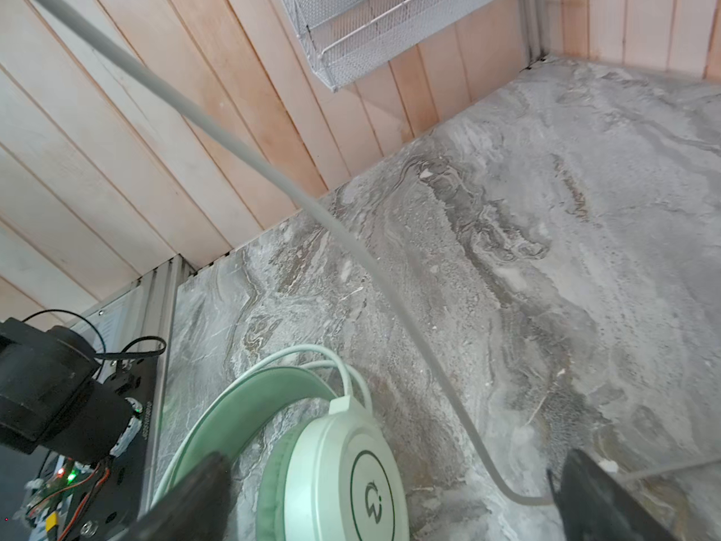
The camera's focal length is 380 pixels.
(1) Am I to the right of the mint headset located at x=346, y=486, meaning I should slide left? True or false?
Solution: True
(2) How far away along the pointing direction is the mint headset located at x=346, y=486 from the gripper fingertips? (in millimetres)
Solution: 61 millimeters
